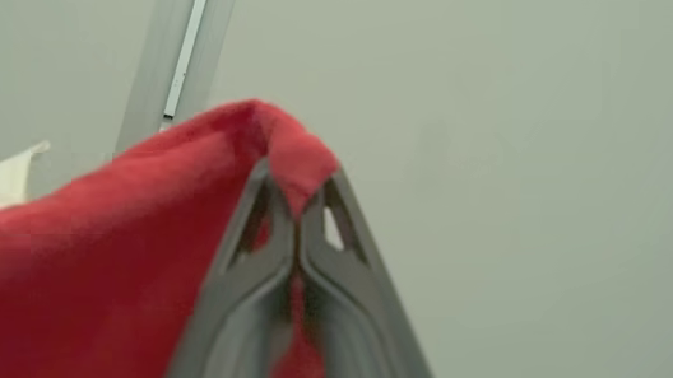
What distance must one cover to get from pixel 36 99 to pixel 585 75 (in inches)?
21.74

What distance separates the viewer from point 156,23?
617mm

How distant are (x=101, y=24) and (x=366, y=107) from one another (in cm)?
28.6

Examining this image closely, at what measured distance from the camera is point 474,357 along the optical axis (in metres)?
0.648

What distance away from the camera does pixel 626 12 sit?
0.623 meters

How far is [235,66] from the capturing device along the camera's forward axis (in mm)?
624

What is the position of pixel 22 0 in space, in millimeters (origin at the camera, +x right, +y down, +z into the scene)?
(-329, -196, 615)

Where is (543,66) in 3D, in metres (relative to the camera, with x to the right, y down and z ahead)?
(0.201, -0.120, 0.628)

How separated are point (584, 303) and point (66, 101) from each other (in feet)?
1.809

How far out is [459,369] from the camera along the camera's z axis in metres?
0.648

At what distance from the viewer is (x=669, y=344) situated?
25.57 inches

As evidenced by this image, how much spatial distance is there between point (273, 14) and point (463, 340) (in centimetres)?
37.2

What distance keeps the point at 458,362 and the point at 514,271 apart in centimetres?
10.4

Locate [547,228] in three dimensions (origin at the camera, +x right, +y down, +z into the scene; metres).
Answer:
(0.202, 0.037, 0.641)

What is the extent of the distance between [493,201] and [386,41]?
0.189m

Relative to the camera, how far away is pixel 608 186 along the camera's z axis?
63.8cm

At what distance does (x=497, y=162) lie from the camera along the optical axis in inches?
25.03

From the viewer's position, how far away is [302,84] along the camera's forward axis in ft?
2.056
